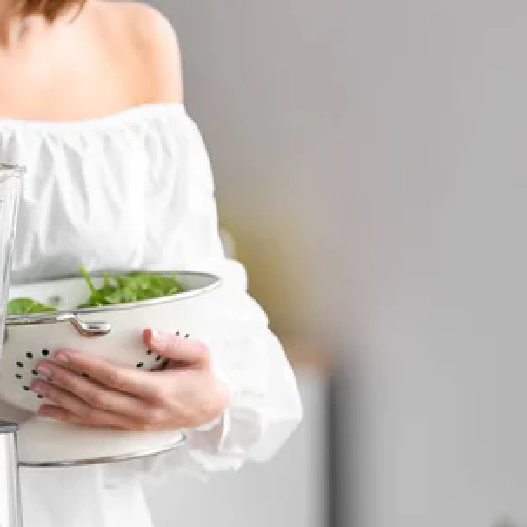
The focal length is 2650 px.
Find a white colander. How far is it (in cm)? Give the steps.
Location: (101, 343)
Edge pixels: (20, 435), (197, 272)
Size in the image = sqrt((197 - 20)^2 + (435 - 272)^2) = 241 px
True size: about 19.7 cm
Depth = focal length * true size / size in the image = 2650 * 19.7 / 241 = 216.6 cm
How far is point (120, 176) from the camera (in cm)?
241.3
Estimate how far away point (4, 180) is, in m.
1.983
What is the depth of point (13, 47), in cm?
242.2
